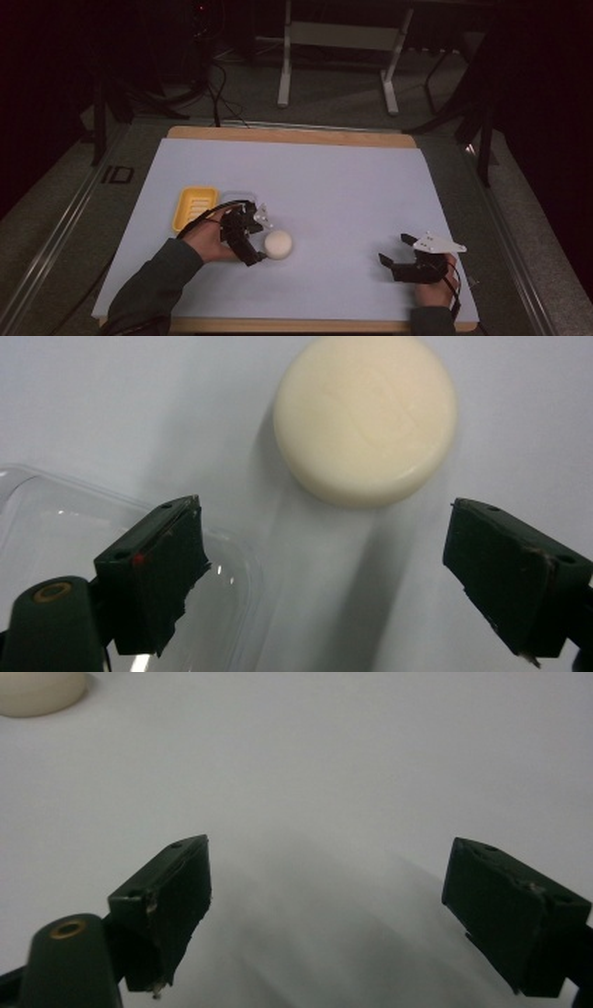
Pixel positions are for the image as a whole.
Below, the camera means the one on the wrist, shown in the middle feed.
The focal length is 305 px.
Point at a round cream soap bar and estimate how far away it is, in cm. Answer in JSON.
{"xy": [365, 419], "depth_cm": 10.1}
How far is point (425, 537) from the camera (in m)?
0.133
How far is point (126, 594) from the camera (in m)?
0.064
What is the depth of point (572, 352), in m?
0.136
